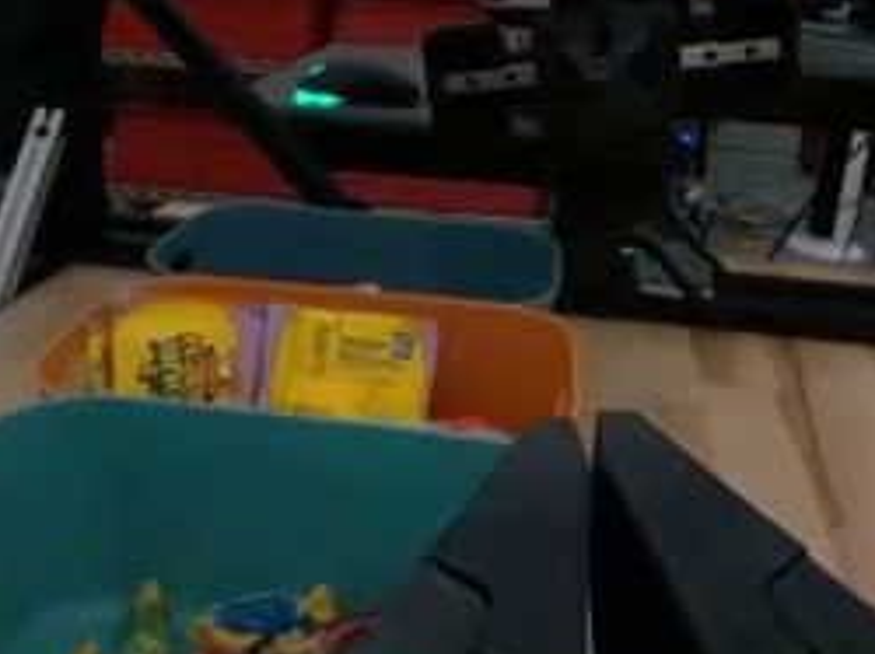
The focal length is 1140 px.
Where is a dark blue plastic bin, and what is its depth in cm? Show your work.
Location: (474, 260)
Opposite edges: (168, 231), (559, 267)
Apparent span = √((559 - 168)² + (267 - 231)²) = 393 px
Actual span ≈ 21.4 cm
Depth = focal length · actual span / apparent span = 1140 · 21.4 / 393 = 62.1 cm
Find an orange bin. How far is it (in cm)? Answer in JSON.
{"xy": [502, 344], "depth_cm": 51.3}
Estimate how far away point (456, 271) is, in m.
0.653
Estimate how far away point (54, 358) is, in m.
0.431
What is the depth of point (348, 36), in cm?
276.2
